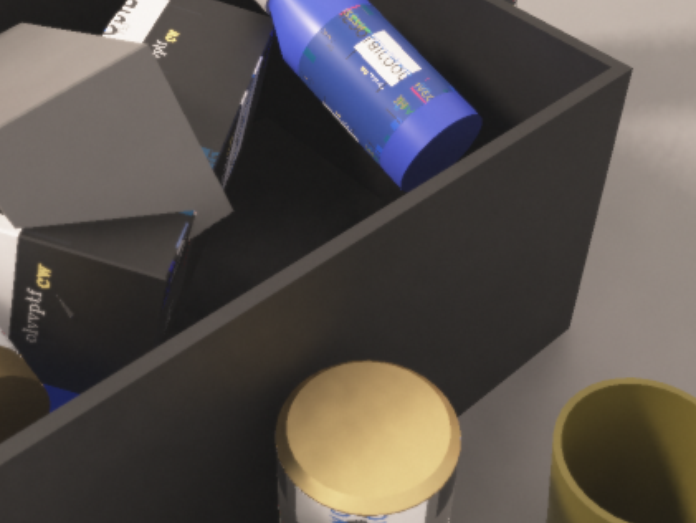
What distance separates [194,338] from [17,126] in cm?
9.3

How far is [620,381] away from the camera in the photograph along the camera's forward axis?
41.1cm

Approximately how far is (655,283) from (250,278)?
9.07 inches

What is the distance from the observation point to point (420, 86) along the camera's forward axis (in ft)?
1.495

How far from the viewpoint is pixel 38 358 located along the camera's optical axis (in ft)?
1.265

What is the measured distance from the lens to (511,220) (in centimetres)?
44.3

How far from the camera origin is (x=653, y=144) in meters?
0.680

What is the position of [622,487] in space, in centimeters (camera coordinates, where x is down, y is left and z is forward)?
(9.7, -11.8, 44.8)

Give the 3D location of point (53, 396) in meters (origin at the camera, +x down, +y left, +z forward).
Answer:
(0.062, 0.135, 0.477)

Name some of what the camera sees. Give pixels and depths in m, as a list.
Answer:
- can [372, 470]: 0.355 m
- cup [640, 480]: 0.441 m
- box [61, 131]: 0.351 m
- bottle [366, 71]: 0.460 m

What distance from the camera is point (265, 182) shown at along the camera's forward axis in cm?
64.2

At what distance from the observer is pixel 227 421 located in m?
0.371

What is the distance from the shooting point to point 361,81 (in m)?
0.461
